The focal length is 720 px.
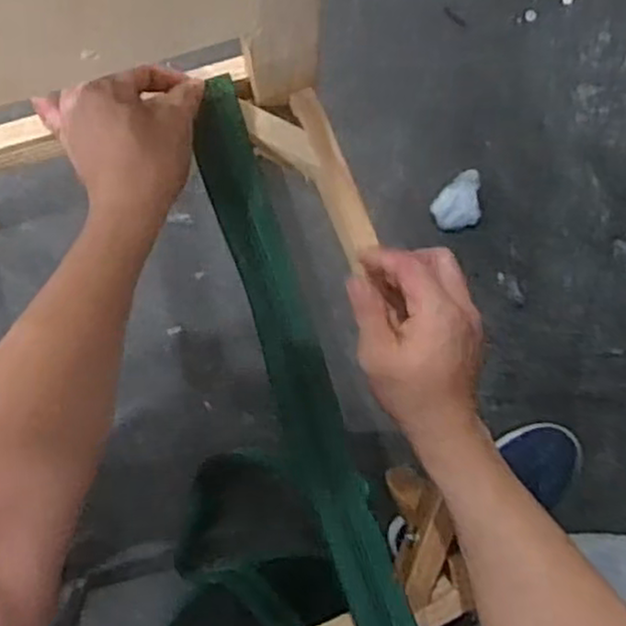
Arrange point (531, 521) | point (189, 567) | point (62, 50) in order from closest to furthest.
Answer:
point (62, 50)
point (531, 521)
point (189, 567)

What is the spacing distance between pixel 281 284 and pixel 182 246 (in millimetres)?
412

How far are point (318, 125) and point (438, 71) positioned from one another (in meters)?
0.50

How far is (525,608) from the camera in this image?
0.46 meters

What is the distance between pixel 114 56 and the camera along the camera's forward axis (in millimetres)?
440

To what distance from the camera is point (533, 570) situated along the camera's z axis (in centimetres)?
46.1

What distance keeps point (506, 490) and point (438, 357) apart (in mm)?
99

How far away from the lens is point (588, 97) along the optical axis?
3.315ft

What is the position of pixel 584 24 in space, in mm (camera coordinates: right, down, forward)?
(363, -388, 1007)

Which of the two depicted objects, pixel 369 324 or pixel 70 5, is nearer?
pixel 70 5

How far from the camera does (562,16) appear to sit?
100.8cm

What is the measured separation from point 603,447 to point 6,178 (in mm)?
887

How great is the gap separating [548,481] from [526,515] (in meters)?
0.54

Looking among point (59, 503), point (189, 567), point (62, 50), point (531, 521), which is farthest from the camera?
point (189, 567)

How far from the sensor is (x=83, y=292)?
0.42m

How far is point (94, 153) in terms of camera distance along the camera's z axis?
475mm

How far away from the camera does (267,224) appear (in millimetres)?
568

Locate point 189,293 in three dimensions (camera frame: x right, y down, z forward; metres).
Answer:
(-0.165, -0.026, 0.958)

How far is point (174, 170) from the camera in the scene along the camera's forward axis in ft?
1.59

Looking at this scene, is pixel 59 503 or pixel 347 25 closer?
pixel 59 503

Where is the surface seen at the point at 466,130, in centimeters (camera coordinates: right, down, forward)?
(20.8, -24.9, 100.6)

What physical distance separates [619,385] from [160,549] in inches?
26.48

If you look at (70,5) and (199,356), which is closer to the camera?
(70,5)
